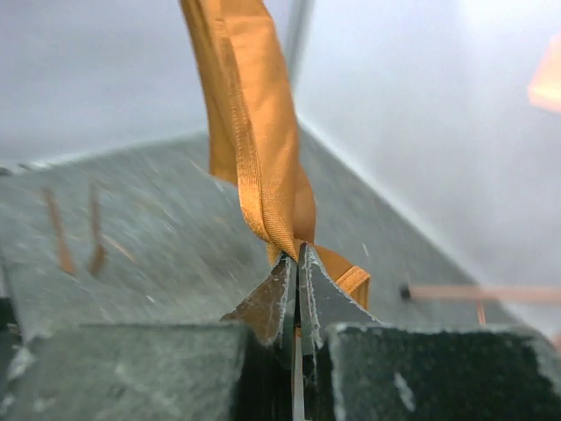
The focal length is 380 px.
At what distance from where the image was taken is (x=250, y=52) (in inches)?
5.53

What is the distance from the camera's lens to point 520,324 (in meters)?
0.67

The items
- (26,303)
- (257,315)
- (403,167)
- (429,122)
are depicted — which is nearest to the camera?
(257,315)

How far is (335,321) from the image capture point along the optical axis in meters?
0.08

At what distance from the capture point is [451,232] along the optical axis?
30.26 inches

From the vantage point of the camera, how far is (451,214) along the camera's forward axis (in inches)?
29.80

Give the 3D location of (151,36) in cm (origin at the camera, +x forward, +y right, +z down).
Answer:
(79.2, -26.4, -35.7)

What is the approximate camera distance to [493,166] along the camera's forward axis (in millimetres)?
663

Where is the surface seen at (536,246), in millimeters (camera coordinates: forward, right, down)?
(638, 453, 64)

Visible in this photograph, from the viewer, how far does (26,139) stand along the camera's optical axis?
31.21 inches

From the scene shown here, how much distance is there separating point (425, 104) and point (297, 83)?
410 mm

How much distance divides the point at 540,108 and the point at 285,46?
625 millimetres

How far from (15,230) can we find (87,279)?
0.526 feet

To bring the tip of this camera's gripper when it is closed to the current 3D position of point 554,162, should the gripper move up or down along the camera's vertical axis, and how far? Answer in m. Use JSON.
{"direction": "up", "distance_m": 0.095}

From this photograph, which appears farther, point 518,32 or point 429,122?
point 429,122

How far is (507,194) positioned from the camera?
0.66 metres

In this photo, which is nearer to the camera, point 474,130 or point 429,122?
point 474,130

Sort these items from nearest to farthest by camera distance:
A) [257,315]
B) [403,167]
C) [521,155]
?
[257,315], [521,155], [403,167]

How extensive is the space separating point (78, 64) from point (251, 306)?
32.52 inches

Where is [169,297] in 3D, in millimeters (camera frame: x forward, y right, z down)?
(593, -170, 134)

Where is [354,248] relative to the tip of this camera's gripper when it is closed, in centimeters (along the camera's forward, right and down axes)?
(58.3, 13.8, 5.7)

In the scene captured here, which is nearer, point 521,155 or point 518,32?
point 518,32

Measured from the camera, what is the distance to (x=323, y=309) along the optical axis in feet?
0.28

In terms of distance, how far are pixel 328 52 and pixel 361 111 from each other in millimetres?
174

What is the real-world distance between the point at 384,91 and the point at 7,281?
761mm

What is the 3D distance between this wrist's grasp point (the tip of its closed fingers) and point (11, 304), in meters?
0.56

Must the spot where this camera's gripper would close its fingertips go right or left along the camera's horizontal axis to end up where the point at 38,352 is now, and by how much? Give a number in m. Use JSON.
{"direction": "left", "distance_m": 0.029}
